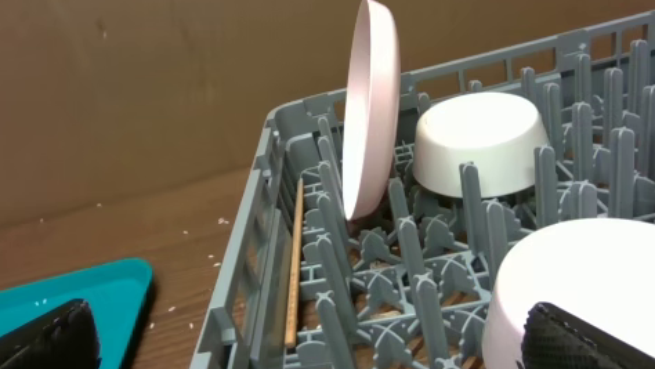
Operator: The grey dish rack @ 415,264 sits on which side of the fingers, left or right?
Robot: right
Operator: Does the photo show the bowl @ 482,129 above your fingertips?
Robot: yes
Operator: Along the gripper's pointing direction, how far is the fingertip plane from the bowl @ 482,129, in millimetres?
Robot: 264 mm
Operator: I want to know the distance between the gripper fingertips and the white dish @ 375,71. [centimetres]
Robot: 22.4 cm
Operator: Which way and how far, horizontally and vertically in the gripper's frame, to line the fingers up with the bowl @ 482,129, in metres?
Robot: right 0.137 m, then down 0.054 m
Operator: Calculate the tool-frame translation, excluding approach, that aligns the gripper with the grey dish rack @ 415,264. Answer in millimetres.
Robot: right 66 mm, then down 105 mm
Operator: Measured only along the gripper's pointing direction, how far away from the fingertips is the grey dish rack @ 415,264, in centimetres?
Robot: 15.8 cm
